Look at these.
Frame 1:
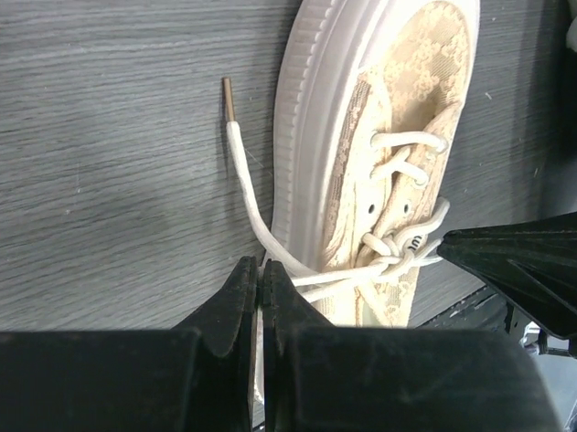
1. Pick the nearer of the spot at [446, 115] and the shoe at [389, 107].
The shoe at [389, 107].
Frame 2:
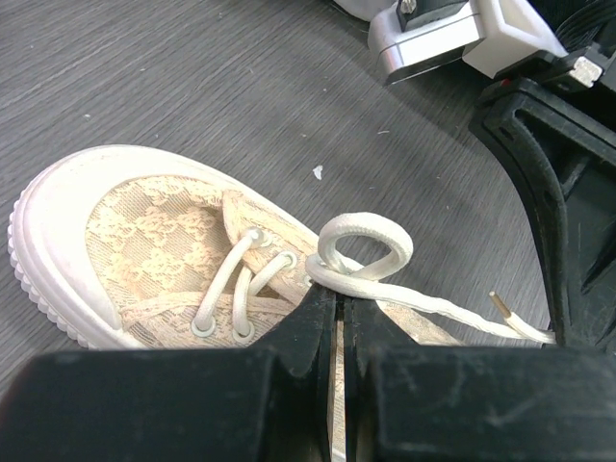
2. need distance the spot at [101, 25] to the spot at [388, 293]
24.4 cm.
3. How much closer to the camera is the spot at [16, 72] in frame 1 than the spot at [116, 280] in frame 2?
3.4 cm.
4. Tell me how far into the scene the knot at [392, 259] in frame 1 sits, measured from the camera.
19.0 cm.
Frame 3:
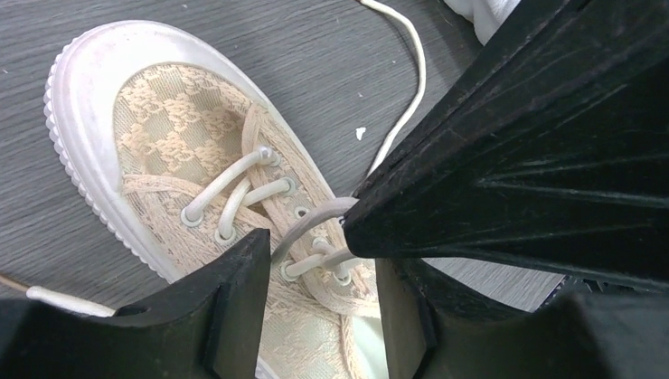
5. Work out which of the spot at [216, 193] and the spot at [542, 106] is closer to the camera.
The spot at [542, 106].
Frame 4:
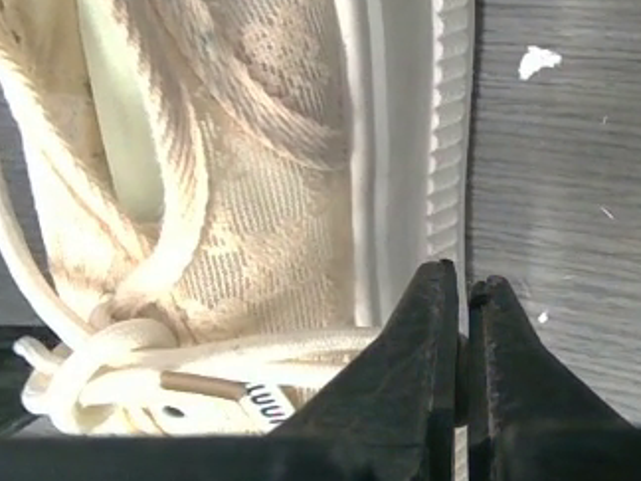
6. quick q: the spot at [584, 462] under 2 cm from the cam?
No.
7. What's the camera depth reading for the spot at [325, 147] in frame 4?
15.7 cm.
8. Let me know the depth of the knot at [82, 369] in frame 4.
16.7 cm.
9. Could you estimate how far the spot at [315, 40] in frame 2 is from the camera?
30.7 cm.
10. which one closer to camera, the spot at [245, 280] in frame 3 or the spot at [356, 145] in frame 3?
The spot at [245, 280] in frame 3.
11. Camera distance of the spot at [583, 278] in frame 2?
16.5 cm.
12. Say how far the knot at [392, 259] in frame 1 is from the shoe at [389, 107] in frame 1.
7.0 cm.
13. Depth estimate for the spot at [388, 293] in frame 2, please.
11.9 cm.
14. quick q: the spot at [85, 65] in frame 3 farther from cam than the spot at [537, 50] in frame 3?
Yes.
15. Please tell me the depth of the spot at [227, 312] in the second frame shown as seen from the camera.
15.9 cm.
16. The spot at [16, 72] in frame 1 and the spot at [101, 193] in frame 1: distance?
5.0 cm.
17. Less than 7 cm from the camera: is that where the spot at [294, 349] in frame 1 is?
Yes.
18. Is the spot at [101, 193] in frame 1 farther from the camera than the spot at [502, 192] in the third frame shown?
Yes.
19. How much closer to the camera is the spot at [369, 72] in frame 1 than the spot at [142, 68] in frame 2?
9.7 cm.
